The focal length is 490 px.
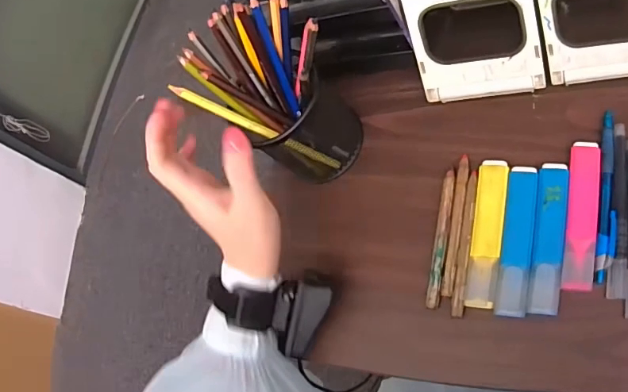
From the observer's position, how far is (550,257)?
329 millimetres

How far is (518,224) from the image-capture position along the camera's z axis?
350mm

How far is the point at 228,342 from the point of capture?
1.182ft

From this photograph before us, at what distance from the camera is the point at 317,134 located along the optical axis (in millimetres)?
450

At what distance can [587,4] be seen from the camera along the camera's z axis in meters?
0.36

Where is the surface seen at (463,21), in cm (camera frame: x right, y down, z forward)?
(14.5, -17.4, 44.8)

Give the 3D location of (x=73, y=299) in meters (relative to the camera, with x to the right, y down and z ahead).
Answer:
(-0.912, 0.394, 1.639)

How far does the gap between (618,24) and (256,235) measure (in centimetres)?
32.9

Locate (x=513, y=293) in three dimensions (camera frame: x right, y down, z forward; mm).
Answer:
(145, 75, 336)

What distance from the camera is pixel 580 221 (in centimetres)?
32.7

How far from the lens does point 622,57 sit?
1.053 ft

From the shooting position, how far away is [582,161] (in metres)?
0.34

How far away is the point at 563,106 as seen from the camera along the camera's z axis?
14.46 inches
